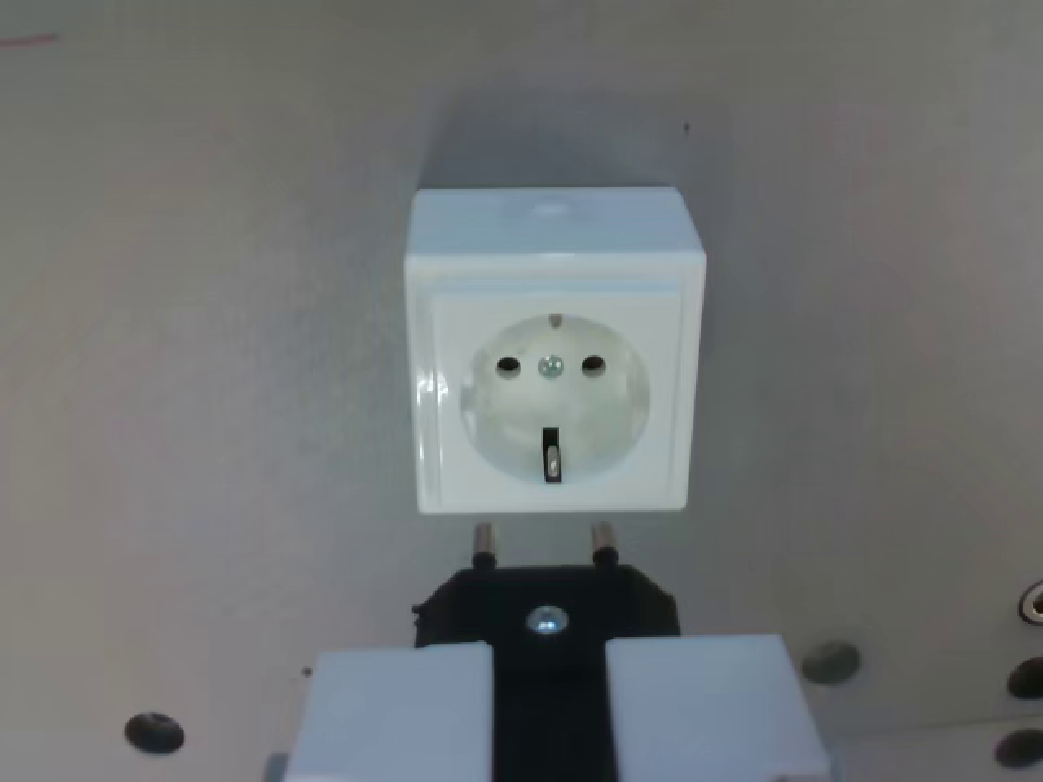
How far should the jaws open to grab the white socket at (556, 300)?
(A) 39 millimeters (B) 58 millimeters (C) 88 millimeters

B

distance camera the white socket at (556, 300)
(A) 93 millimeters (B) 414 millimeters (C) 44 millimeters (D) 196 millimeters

D

